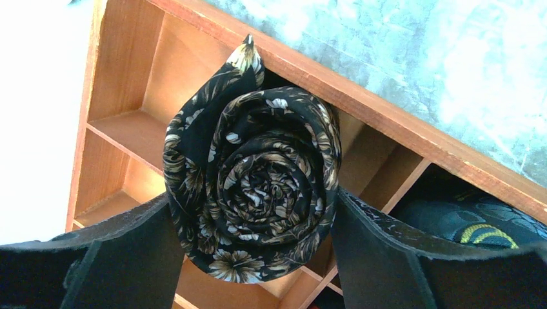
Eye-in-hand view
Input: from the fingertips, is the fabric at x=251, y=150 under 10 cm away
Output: Yes
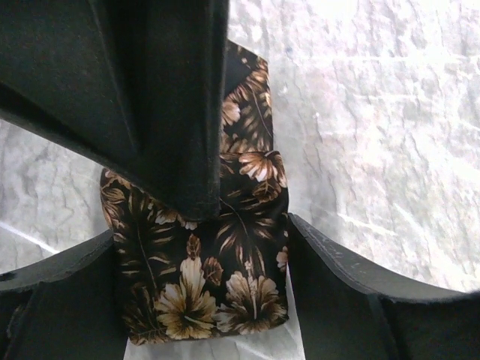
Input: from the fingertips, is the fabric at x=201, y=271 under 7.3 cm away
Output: Yes
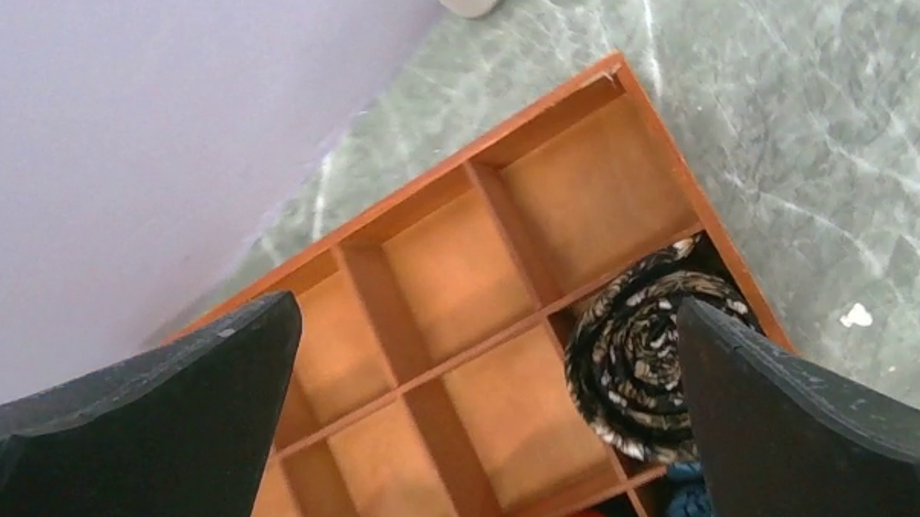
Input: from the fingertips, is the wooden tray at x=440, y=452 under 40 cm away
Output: Yes
